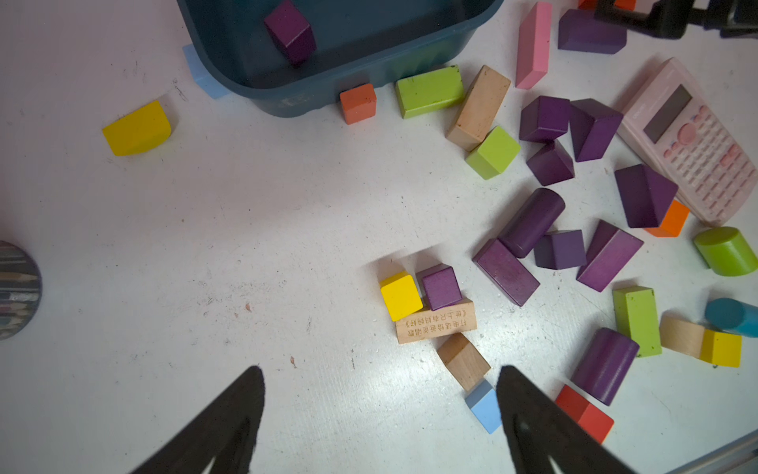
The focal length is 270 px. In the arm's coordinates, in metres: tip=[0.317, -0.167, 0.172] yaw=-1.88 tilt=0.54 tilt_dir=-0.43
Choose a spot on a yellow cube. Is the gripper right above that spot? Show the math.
Yellow cube: pixel (401, 296)
Going straight down, the gripper lands at: (368, 301)
Gap right in the image ~ 0.026 m
Gap up in the image ~ 0.009 m
Image right, in the arm's axes = (cos(yaw), sin(yaw)) = (cos(-1.88), sin(-1.88)) = (-0.304, -0.953)
Image up, in the arm's axes = (-sin(yaw), cos(yaw)) = (0.953, -0.304)
Move = gap right * image right + gap up * image up = 0.026 * (-0.304, -0.953) + 0.009 * (0.953, -0.304) = (0.001, -0.028) m
Target = tip + move = (0.317, -0.167) + (0.001, -0.028) = (0.318, -0.195) m
Distance to move = sqrt(0.001**2 + (-0.028)**2) = 0.028 m
Lined up (within 0.02 m)? 0.028 >= 0.02, so no
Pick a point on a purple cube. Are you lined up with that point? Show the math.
Purple cube: pixel (441, 287)
Going straight down, the gripper lands at: (368, 301)
Gap right in the image ~ 0.061 m
Gap up in the image ~ 0.015 m
Image right, in the arm's axes = (cos(yaw), sin(yaw)) = (cos(-1.88), sin(-1.88)) = (-0.304, -0.953)
Image up, in the arm's axes = (-sin(yaw), cos(yaw)) = (0.953, -0.304)
Move = gap right * image right + gap up * image up = 0.061 * (-0.304, -0.953) + 0.015 * (0.953, -0.304) = (-0.004, -0.063) m
Target = tip + move = (0.317, -0.167) + (-0.004, -0.063) = (0.313, -0.230) m
Distance to move = sqrt((-0.004)**2 + (-0.063)**2) = 0.063 m
Lined up (within 0.02 m)? 0.063 >= 0.02, so no
